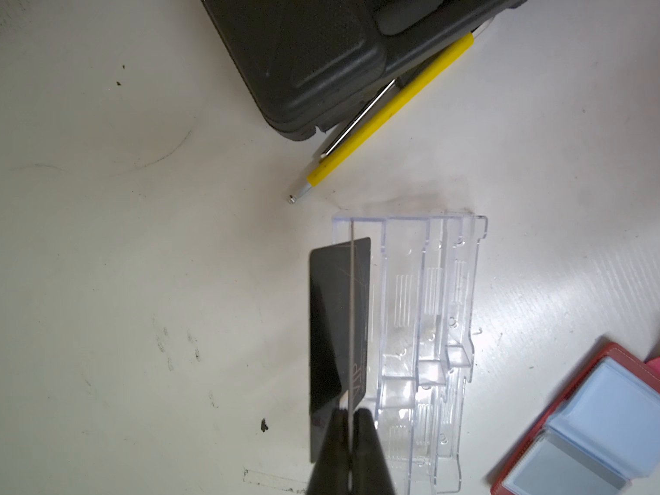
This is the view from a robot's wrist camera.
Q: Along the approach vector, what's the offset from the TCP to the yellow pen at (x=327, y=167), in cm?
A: The yellow pen at (x=327, y=167): 14.9 cm.
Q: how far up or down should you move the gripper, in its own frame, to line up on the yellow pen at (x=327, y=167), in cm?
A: Move the gripper 5.0 cm up.
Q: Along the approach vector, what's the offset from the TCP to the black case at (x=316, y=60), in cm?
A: The black case at (x=316, y=60): 10.7 cm.
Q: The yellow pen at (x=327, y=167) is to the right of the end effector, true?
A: No.
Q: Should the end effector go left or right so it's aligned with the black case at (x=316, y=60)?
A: Left, judging by the image.
